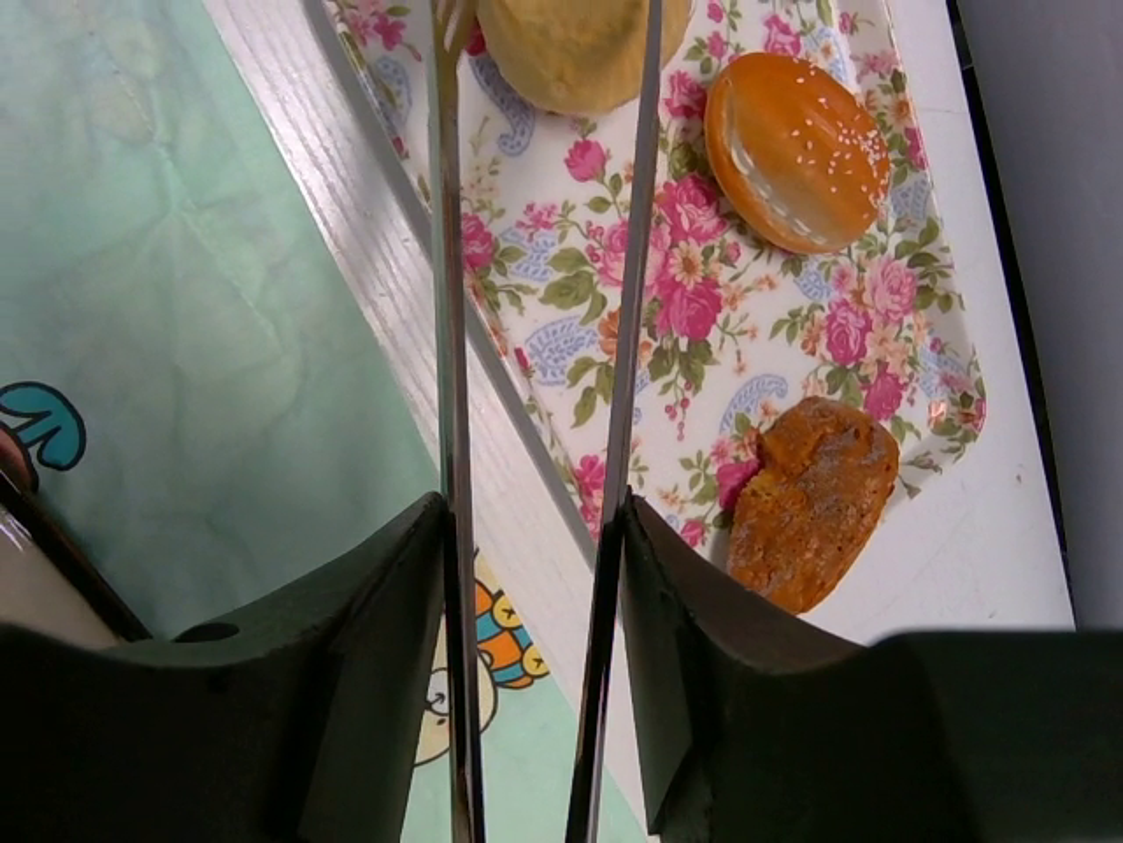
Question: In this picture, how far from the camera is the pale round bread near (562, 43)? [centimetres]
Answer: about 19.0cm

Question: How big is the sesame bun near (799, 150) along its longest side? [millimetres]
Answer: about 79mm

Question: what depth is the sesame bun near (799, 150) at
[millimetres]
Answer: about 231mm

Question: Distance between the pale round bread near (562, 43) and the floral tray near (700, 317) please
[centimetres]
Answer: about 11.7cm

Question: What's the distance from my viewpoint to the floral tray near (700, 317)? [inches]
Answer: about 10.7in

